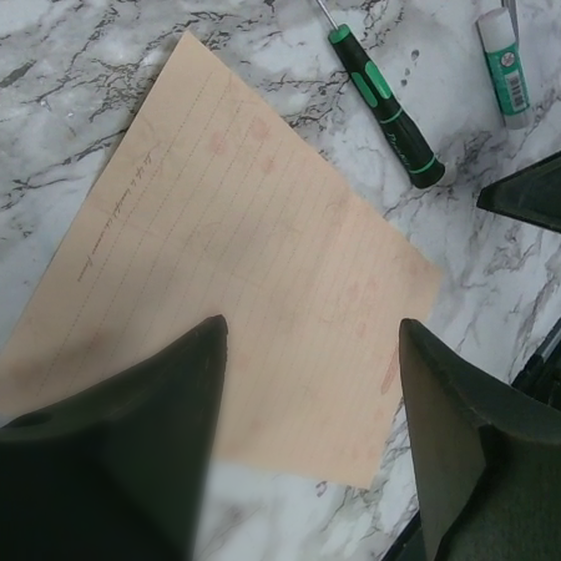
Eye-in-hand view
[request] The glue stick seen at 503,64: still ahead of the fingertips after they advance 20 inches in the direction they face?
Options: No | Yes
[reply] No
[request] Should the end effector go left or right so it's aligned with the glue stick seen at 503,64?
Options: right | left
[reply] right
